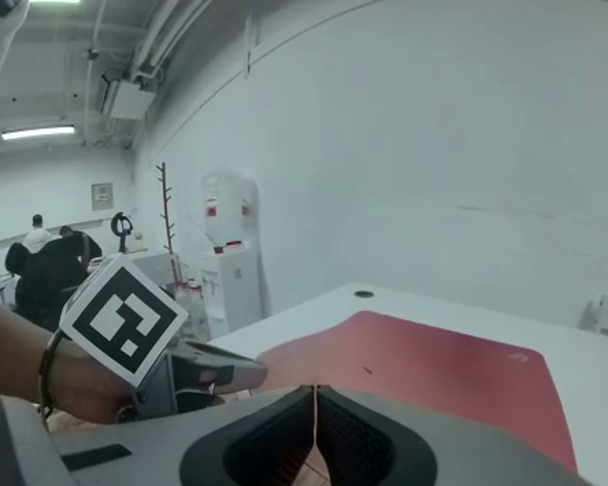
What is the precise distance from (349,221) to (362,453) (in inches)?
35.93

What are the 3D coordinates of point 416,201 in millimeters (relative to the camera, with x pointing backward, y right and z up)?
(-739, 428, 170)

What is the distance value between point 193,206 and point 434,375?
2.17 meters

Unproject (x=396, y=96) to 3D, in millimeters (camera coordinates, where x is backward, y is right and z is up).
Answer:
(-750, 364, 621)

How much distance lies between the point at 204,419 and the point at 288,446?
0.133 feet

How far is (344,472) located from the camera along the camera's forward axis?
58mm

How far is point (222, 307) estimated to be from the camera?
1.18m

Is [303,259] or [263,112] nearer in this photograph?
[303,259]

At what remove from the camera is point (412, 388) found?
0.770 feet

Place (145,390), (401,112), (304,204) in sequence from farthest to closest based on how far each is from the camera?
1. (304,204)
2. (401,112)
3. (145,390)

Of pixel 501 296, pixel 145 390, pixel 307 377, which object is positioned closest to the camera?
pixel 145 390

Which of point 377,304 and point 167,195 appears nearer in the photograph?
point 377,304

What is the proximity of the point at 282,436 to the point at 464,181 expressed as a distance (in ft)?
2.83

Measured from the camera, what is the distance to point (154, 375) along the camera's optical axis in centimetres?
11.2

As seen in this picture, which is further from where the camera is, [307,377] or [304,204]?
[304,204]

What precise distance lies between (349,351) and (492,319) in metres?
0.43

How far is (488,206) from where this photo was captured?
575 millimetres

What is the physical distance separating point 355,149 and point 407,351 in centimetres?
83.1

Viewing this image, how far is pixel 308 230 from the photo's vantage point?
42.46 inches

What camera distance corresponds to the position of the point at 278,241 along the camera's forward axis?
1.23 m

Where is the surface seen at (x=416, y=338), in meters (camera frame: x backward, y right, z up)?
(-0.372, 0.241, -0.198)

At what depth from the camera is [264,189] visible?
4.157ft

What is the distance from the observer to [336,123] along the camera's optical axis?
0.93 metres
